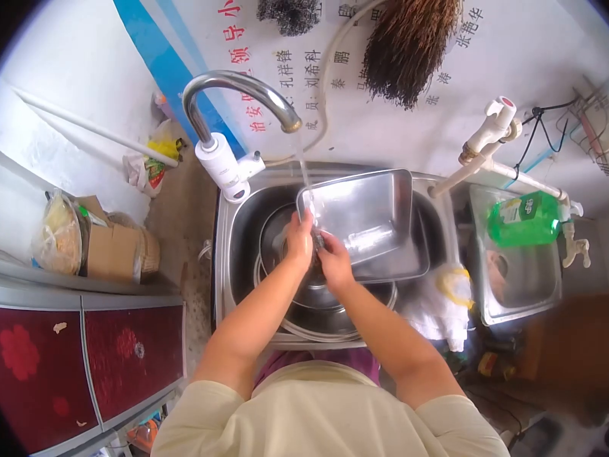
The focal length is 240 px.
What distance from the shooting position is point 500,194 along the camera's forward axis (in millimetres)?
510

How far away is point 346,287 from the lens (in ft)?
1.293

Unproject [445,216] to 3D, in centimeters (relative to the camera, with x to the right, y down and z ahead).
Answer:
(32.3, -3.3, 47.1)

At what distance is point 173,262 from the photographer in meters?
1.296

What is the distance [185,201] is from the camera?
1382 millimetres

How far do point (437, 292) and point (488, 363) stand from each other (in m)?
1.234

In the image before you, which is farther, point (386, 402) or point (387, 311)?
point (387, 311)

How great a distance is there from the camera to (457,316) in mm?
390

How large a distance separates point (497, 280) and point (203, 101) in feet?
2.848

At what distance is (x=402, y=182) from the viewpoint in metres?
0.482

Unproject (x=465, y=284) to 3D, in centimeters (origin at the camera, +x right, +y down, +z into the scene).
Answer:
(34.8, 11.9, 41.2)

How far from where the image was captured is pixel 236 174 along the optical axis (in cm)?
39.3

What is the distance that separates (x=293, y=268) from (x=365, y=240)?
209 mm

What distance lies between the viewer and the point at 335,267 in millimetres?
409

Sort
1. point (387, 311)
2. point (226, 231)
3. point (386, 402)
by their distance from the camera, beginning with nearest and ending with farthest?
point (386, 402) < point (387, 311) < point (226, 231)

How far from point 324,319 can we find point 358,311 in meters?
0.249

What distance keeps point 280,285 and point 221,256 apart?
152 mm

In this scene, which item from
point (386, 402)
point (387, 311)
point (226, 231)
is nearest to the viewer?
point (386, 402)

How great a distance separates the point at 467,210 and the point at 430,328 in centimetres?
34.7

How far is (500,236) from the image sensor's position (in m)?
0.457

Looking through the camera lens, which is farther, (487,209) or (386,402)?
(487,209)

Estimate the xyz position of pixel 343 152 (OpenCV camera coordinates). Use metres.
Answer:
(0.077, -0.155, 0.455)

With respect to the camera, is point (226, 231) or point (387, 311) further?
point (226, 231)
